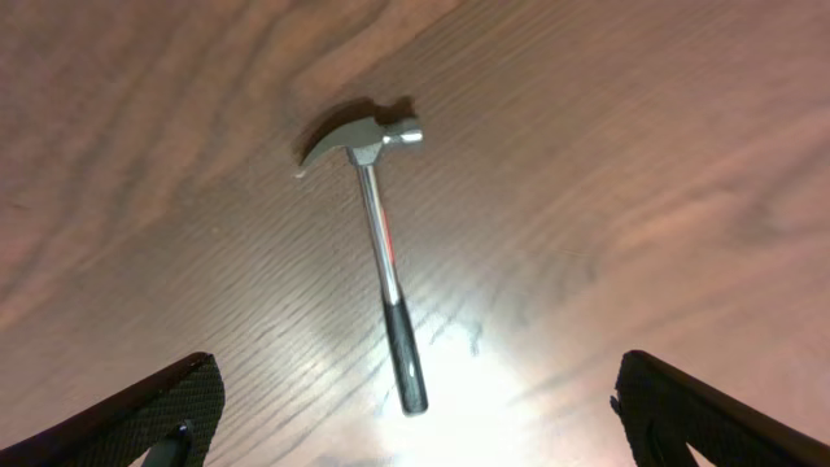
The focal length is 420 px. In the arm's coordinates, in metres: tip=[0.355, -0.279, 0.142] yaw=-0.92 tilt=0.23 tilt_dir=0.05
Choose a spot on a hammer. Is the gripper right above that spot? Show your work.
Hammer: at (367, 136)
Going straight down, the gripper lands at: (378, 233)
Error right in the image ≈ -0.006 m
Error up in the image ≈ 0.052 m
Image right, in the arm's axes = (cos(yaw), sin(yaw)) = (cos(-0.92), sin(-0.92)) = (0.606, -0.796)
Image up, in the arm's axes = (-sin(yaw), cos(yaw)) = (0.796, 0.606)
Move = error right × image right + error up × image up = -0.006 × (0.606, -0.796) + 0.052 × (0.796, 0.606) = (0.038, 0.036) m
Target = tip + move = (0.355, -0.279) + (0.038, 0.036) = (0.393, -0.243) m
Length of the move = √(0.038² + 0.036²) = 0.052 m
Lined up (within 0.02 m)? 0.052 ≥ 0.02, so no
